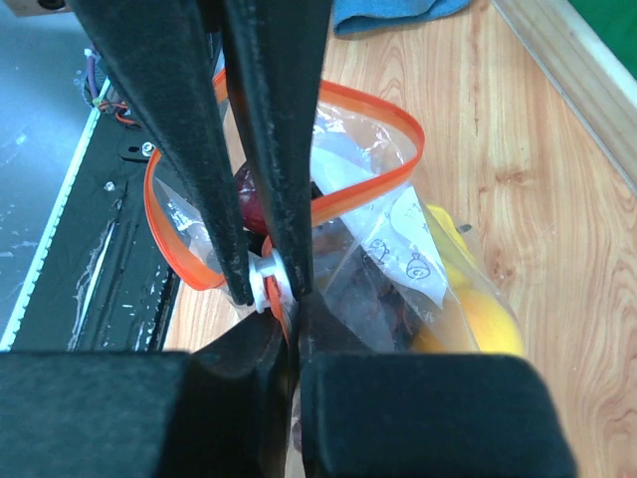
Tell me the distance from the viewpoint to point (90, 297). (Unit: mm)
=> 334
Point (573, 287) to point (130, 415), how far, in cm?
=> 36.6
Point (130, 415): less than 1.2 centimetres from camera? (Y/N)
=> N
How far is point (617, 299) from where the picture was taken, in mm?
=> 310
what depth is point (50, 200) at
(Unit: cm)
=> 36.9
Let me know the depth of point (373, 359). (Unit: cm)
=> 3.4
